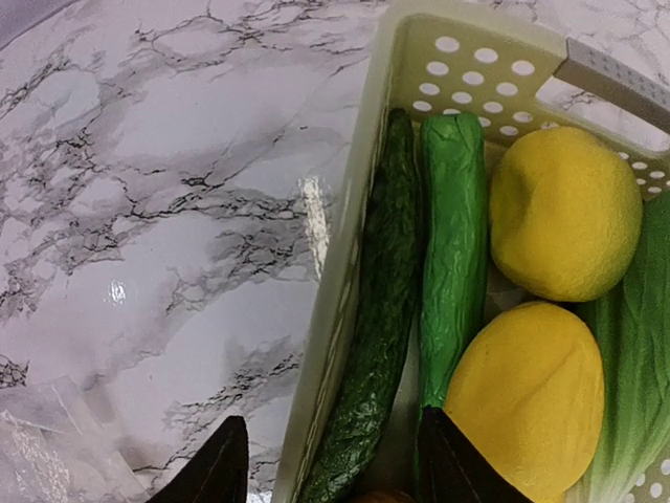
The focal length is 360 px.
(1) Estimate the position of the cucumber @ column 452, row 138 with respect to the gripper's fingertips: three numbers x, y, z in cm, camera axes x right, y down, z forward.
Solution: 5.2, -9.8, 4.7
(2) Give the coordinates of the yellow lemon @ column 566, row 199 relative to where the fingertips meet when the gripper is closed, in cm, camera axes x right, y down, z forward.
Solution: 8.6, -7.0, 1.6
